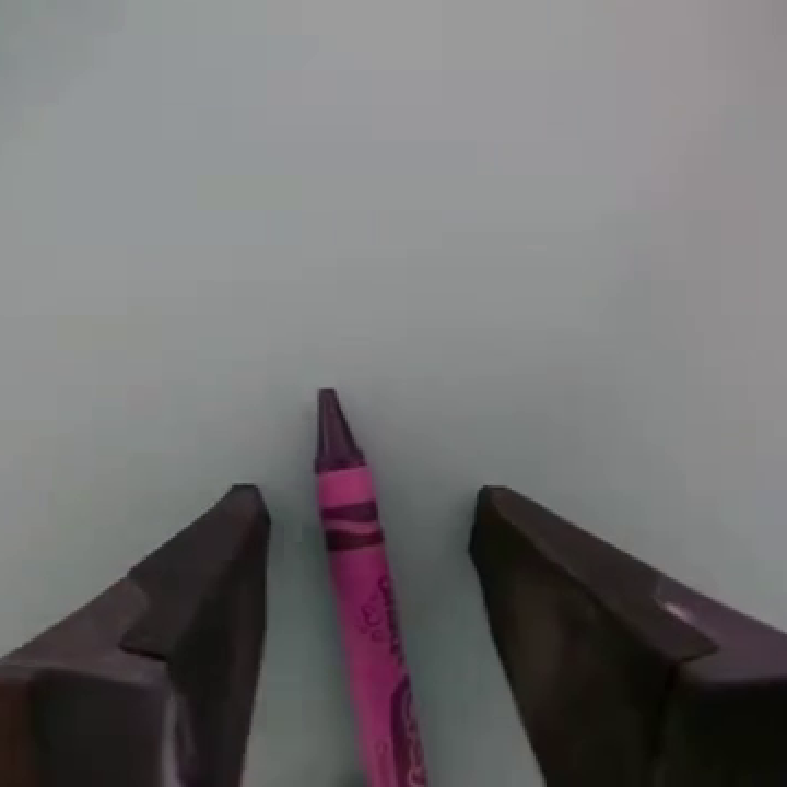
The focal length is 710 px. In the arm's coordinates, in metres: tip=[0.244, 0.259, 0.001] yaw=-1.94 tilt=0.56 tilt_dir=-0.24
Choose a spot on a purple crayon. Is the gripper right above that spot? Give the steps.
Purple crayon: pixel (357, 591)
Spot straight below the gripper: (374, 521)
Gap right in the picture: about -0.002 m
Gap up in the picture: about -0.011 m
Picture right, in the arm's axes = (cos(yaw), sin(yaw)) = (cos(-1.94), sin(-1.94)) = (-0.361, -0.933)
Picture up, in the arm's axes = (-sin(yaw), cos(yaw)) = (0.933, -0.361)
Move = gap right * picture right + gap up * picture up = -0.002 * (-0.361, -0.933) + (-0.011) * (0.933, -0.361) = (-0.010, 0.006) m
New position = tip + move = (0.244, 0.259) + (-0.010, 0.006) = (0.234, 0.265) m
Length of the move = sqrt((-0.010)^2 + 0.006^2) = 0.012 m
Lined up (within 0.02 m)? 0.012 < 0.02, so yes
